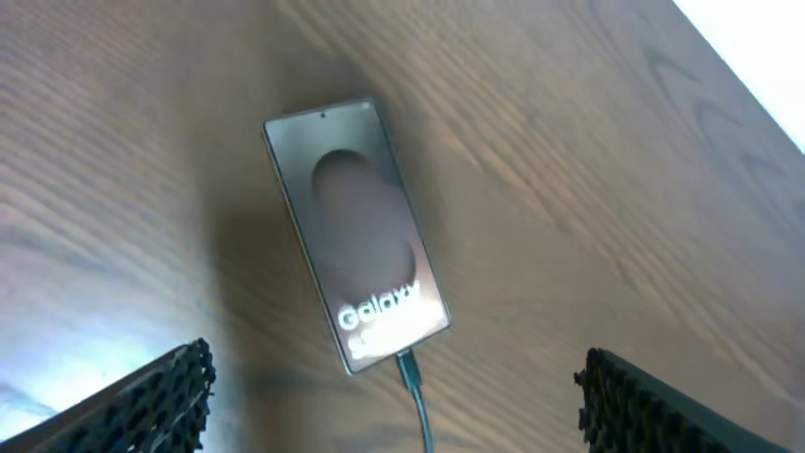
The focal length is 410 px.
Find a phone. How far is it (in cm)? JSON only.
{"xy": [328, 142], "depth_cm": 25.7}
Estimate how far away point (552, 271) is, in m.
0.341
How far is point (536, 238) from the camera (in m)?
0.338
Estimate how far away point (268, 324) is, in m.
0.238
